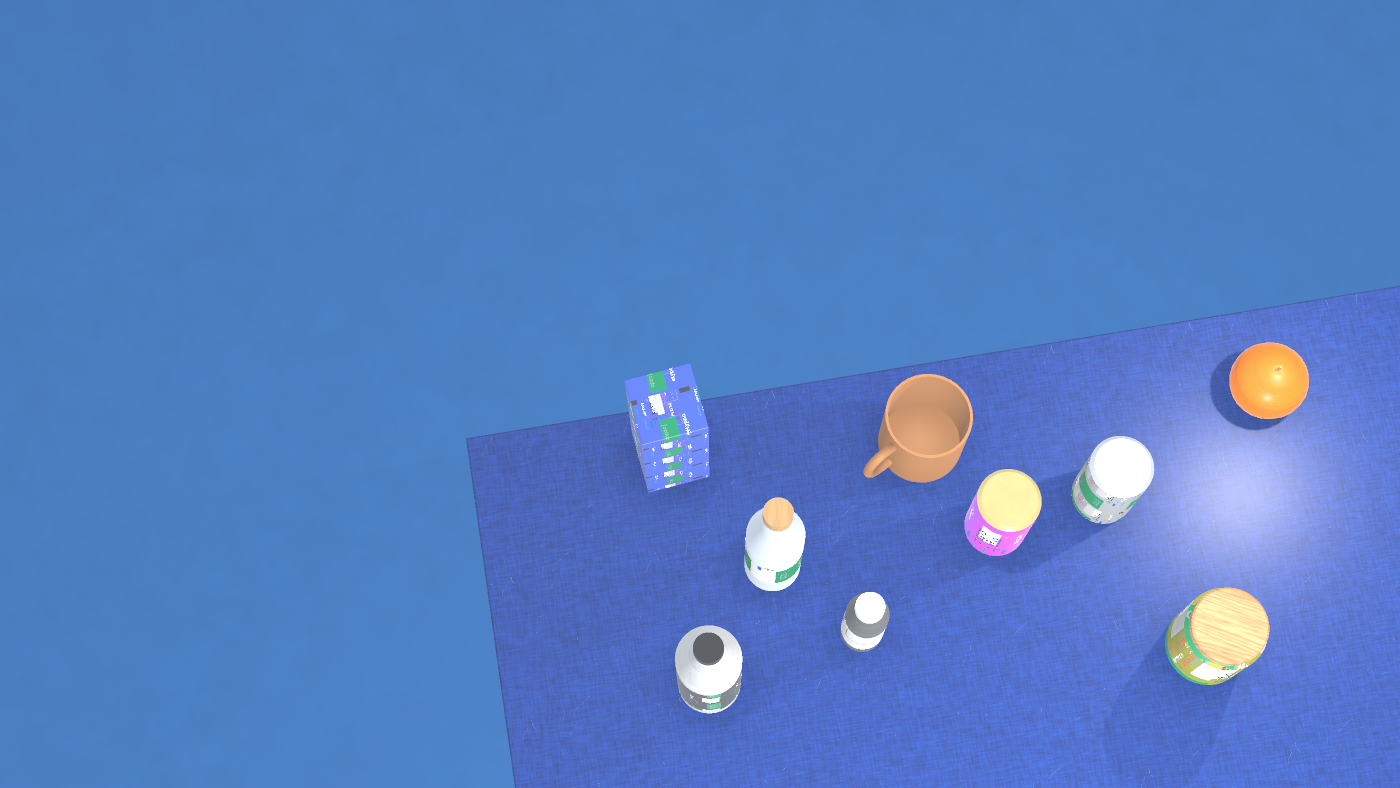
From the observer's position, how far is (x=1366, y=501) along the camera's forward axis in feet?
7.273

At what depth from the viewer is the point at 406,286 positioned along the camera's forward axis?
3.263m

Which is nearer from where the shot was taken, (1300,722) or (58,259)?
(1300,722)

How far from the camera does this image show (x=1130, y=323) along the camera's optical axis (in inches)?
127.36

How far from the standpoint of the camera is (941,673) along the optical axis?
2166 mm

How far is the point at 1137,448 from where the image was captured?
211.0 cm

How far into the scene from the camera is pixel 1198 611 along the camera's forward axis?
206.3cm

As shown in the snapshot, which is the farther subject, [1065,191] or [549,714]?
[1065,191]

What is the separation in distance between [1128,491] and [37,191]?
198.5 cm

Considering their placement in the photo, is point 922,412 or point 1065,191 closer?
point 922,412

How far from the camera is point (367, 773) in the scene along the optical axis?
9.970 ft

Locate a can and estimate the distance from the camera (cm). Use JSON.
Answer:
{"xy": [1112, 479], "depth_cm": 210.0}

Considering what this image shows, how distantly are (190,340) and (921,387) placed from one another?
147.8 cm

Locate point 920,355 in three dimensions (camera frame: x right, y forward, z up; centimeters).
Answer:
(34.6, 322.2, 6.0)

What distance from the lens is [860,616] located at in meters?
2.049

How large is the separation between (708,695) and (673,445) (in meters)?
0.252

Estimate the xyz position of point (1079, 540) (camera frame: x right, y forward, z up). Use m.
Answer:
(0.408, 2.207, -0.157)

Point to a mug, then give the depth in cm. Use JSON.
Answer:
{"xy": [922, 429], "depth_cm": 224.0}

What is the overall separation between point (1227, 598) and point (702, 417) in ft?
1.834
